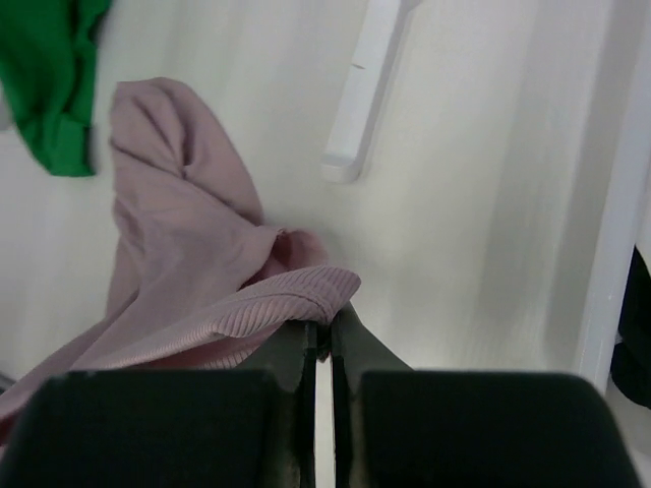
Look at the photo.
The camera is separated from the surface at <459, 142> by 0.309 m.
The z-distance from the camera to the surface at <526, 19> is 0.301 m.
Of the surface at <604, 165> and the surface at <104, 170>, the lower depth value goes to the surface at <604, 165>.
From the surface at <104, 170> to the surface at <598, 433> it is 0.516 m.
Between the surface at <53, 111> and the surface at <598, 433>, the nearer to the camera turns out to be the surface at <598, 433>.
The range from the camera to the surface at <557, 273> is 0.274 m.
